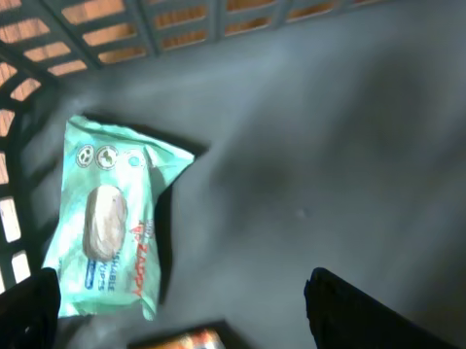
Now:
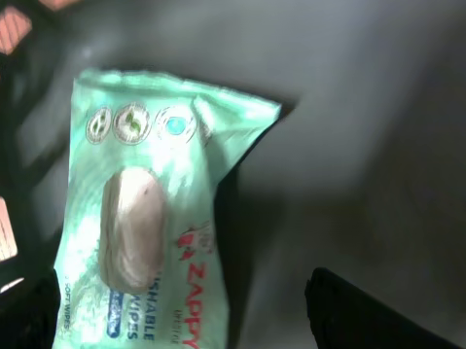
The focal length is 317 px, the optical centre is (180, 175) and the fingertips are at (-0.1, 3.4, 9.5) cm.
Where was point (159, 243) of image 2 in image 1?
[120, 231]
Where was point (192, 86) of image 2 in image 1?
[144, 137]
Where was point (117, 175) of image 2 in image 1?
[96, 189]
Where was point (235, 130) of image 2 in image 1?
[169, 165]
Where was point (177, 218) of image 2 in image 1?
[132, 216]
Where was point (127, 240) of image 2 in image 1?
[100, 229]
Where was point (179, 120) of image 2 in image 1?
[136, 157]
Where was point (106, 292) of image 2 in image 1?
[85, 260]
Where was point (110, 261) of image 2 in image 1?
[88, 241]
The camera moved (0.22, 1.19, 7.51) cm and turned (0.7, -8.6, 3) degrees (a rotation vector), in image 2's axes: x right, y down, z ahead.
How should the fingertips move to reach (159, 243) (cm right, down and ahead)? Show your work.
In image 1: (120, 231)
Lens distortion: small
With the camera's turn undone = (120, 231) rotated by (-0.7, 8.6, -3) degrees = (171, 236)
Parallax in x = 171 − 159 = 12 px
Pixels from centre = 171 − 180 = -9 px
Depth = (focal length × move right − pixels from centre × move ahead) / parallax = (317 × 0.22 − (-9) × 7.51) / 12 = (69.74 − (-67.59)) / 12 = 137.33 / 12 = 11.4 cm
Right of the camera = (x − centre x) × depth / focal length = (159 − 180) × 11.4 / 317 = -0.8 cm
Down from the camera = (y − centre y) × depth / focal length = (243 − 175) × 11.4 / 317 = 2.4 cm
From the fingertips = (right, down, depth) − fingertips = (-0.8, 2.4, 11.4) − (-0.1, 3.4, 9.5) = (-0.7, -1.0, 1.9) cm
If I closed now, would that point be between the fingertips? no
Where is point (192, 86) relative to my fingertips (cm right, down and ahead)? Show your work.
In image 1: (144, 137)
Lens distortion: small
With the camera's turn undone = (144, 137) rotated by (-0.7, 8.6, -3) degrees = (190, 142)
Parallax in y = 142 − 86 = 56 px
Pixels from centre = 142 − 175 = -33 px
Depth = (focal length × move down − pixels from centre × move ahead) / parallax = (317 × 1.19 − (-33) × 7.51) / 56 = (377.23 − (-247.83)) / 56 = 625.06 / 56 = 11.2 cm
Right of the camera = (x − centre x) × depth / focal length = (192 − 180) × 11.2 / 317 = 0.4 cm
Down from the camera = (y − centre y) × depth / focal length = (86 − 175) × 11.2 / 317 = -3.1 cm
From the fingertips = (right, down, depth) − fingertips = (0.4, -3.1, 11.2) − (-0.1, 3.4, 9.5) = (0.5, -6.5, 1.7) cm
If I closed now, would that point be between the fingertips? no
